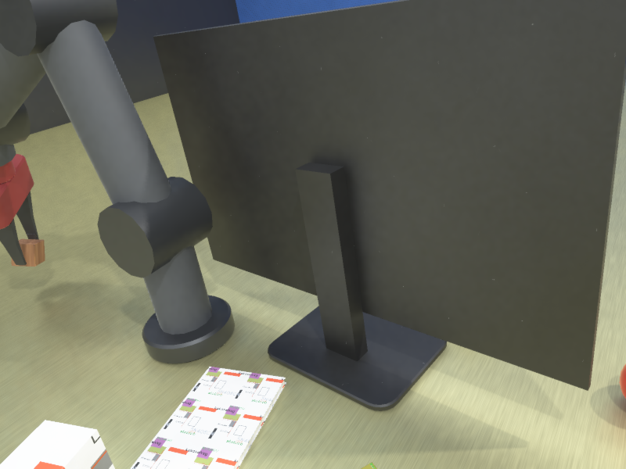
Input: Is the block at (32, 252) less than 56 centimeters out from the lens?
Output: No
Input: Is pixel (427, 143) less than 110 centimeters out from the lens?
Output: Yes
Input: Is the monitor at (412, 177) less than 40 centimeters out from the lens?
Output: No
